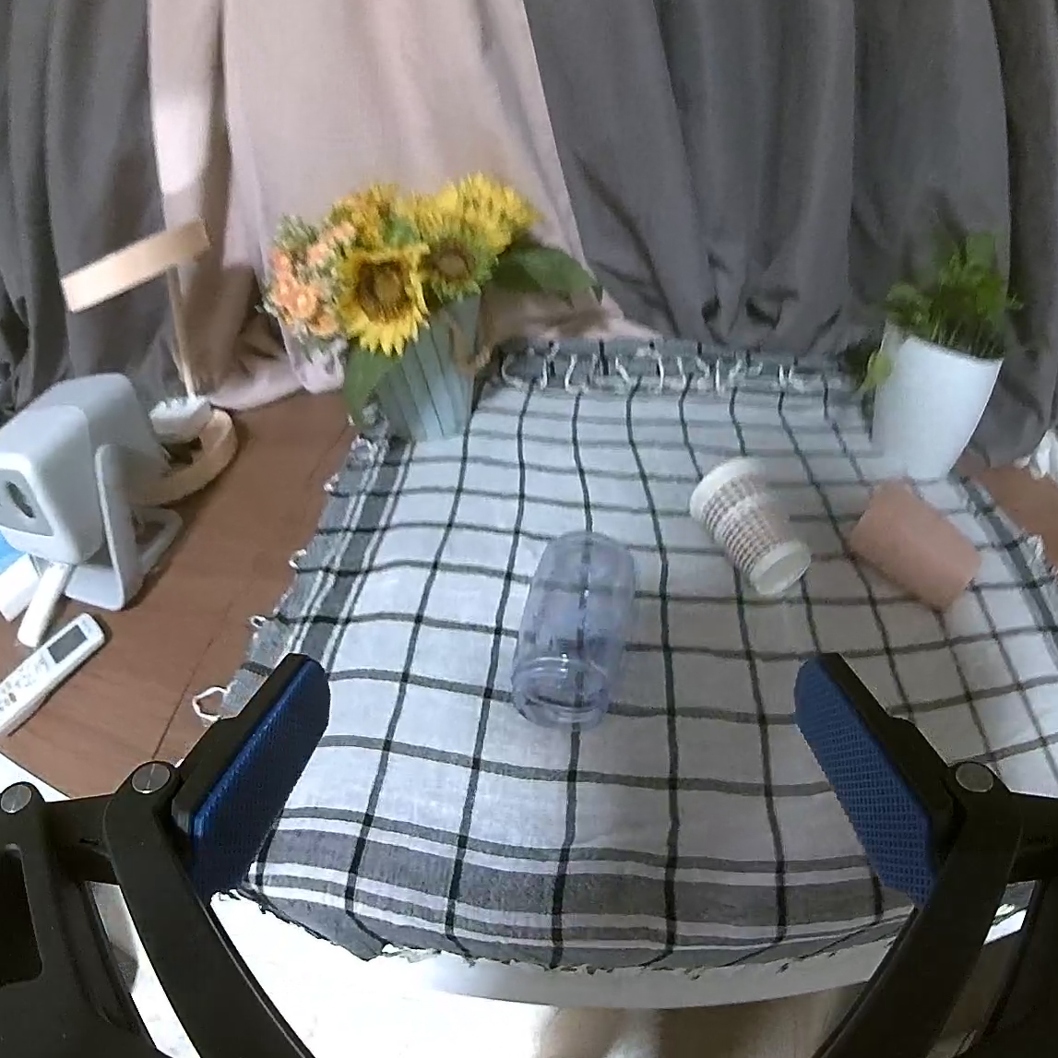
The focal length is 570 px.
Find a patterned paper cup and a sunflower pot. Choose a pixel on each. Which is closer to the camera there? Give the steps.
Patterned paper cup: at (734, 505), depth ≈ 41.9 cm
Sunflower pot: at (427, 398), depth ≈ 57.1 cm
Depths: 41.9 < 57.1
Closer to the camera: patterned paper cup
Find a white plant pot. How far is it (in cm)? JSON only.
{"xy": [934, 393], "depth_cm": 46.6}
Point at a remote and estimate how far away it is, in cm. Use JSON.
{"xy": [84, 638], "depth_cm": 35.9}
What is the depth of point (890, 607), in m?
0.397
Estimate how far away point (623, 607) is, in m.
0.414
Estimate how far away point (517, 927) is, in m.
0.234
